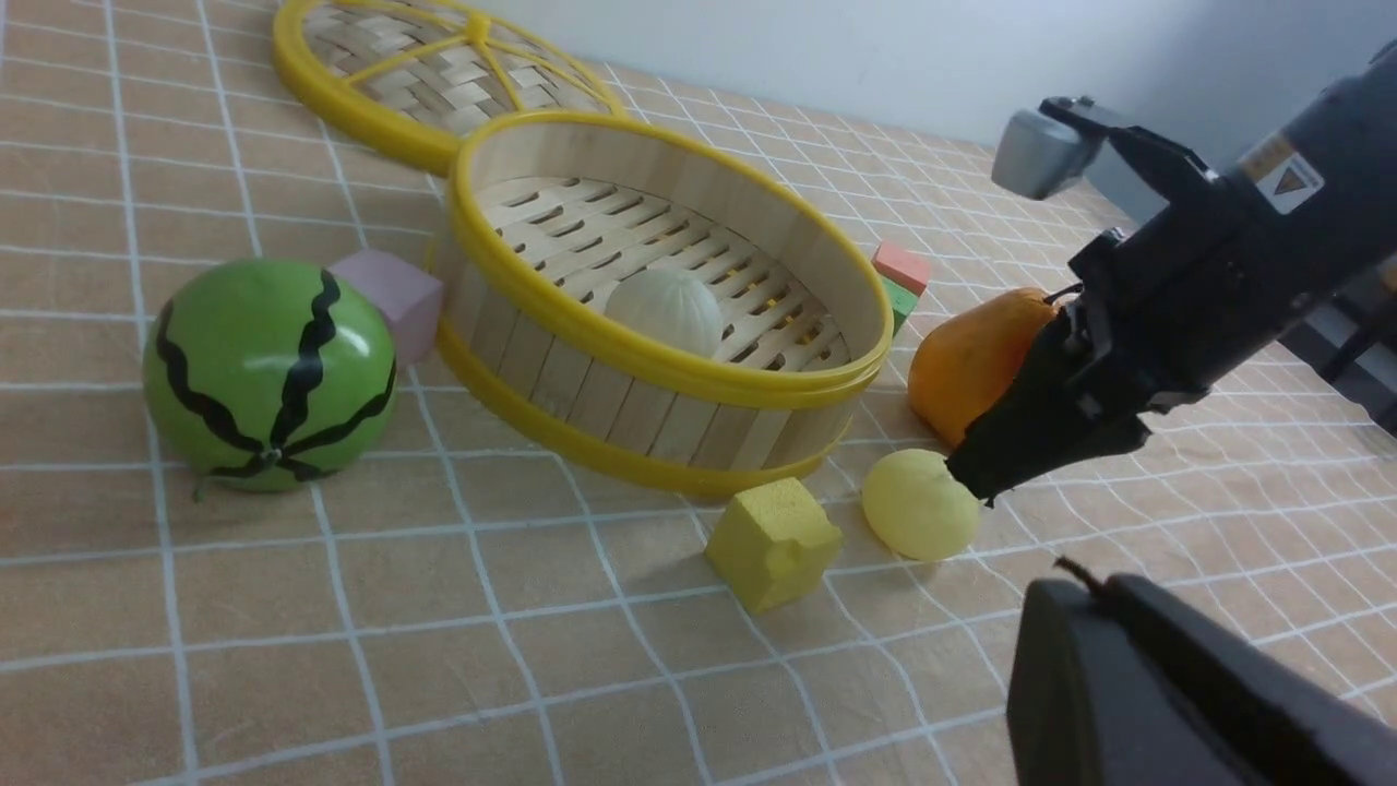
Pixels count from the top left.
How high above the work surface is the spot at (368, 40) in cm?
3.0

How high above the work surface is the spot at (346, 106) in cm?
1.6

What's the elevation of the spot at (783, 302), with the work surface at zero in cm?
2.4

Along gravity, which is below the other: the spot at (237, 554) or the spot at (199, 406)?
spot at (237, 554)

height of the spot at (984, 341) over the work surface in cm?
6.2

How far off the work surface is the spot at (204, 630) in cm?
0.0

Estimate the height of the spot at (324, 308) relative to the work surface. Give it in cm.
7.0

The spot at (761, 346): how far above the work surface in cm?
2.3

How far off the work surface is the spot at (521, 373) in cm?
2.2

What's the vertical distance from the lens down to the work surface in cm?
26.0

